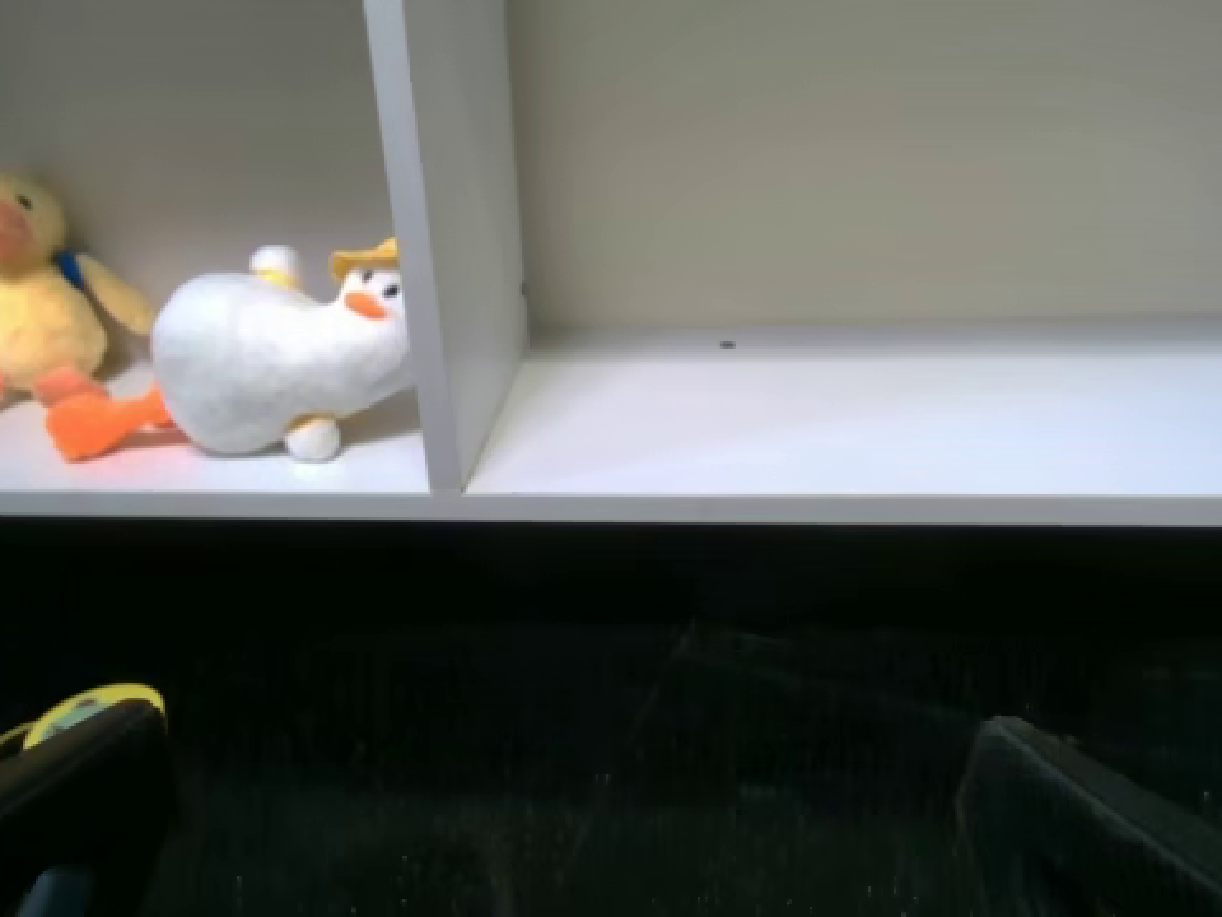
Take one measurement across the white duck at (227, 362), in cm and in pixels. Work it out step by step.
Physical size ≈ 7.3 cm
Edges: (222, 276), (233, 452)
Size in the image = sqrt((233 - 222)^2 + (452 - 276)^2) = 176 px
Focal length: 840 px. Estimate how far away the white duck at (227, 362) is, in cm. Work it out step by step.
Depth = focal length * physical size / size in the image = 840 * 7.3 / 176 = 34.8 cm
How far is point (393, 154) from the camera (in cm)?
27.4
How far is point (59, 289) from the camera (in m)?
0.418
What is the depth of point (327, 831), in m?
0.293
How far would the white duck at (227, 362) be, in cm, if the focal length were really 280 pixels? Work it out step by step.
Depth = focal length * physical size / size in the image = 280 * 7.3 / 176 = 11.6 cm
